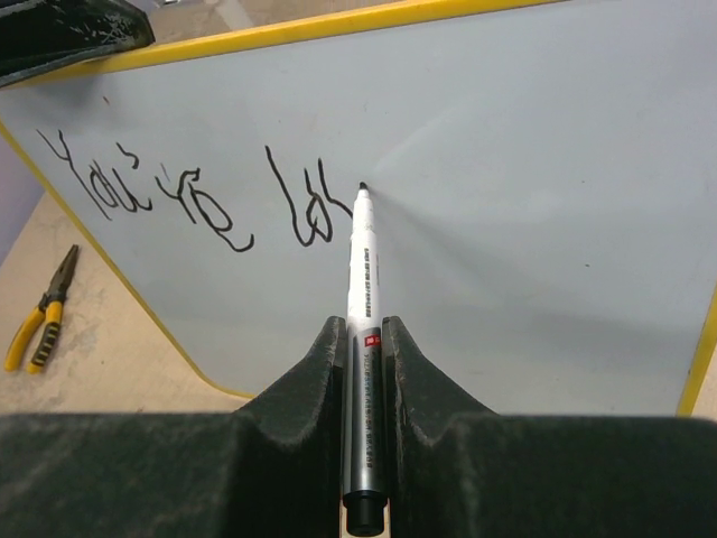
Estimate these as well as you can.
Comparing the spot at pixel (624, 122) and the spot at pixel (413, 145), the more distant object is the spot at pixel (413, 145).
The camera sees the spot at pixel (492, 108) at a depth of sixteen centimetres.
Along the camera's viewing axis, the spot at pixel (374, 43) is sixteen centimetres out.
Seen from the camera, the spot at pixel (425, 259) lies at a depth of twenty-two centimetres.
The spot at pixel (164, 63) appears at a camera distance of twenty centimetres.
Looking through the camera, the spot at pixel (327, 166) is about twenty centimetres away.
